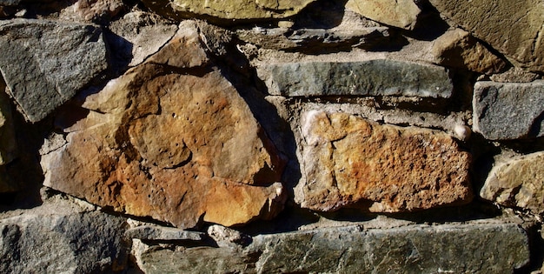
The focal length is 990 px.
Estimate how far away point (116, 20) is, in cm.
150.0
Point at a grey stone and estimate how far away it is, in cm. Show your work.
Location: (356, 79)
Endpoints: (261, 77), (450, 81)
Size in pixels = √((450 − 261)² + (81 − 77)²) = 189 px
True size ≈ 28.9 cm
Distance from the camera = focal length × true size ÷ size in pixels = 990 × 28.9 ÷ 189 = 151.4 cm
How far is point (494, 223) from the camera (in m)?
1.55
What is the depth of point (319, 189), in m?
1.52
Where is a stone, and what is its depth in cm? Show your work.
Location: (170, 145)
Endpoints: (59, 124), (281, 161)
Size in pixels = √((281 − 59)² + (161 − 124)²) = 225 px
True size ≈ 33.5 cm
Distance from the camera = focal length × true size ÷ size in pixels = 990 × 33.5 ÷ 225 = 147.4 cm
